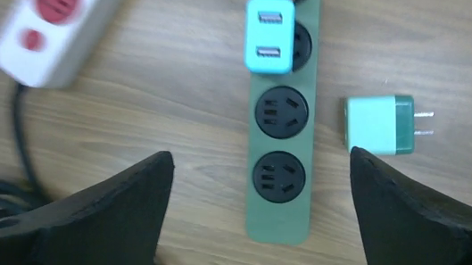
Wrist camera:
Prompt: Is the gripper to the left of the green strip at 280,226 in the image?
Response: yes

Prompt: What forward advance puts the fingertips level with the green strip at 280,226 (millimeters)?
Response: Approximately 16 millimeters.

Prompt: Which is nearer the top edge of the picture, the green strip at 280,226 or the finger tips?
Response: The finger tips.

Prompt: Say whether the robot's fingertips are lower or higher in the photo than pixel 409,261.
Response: Higher.

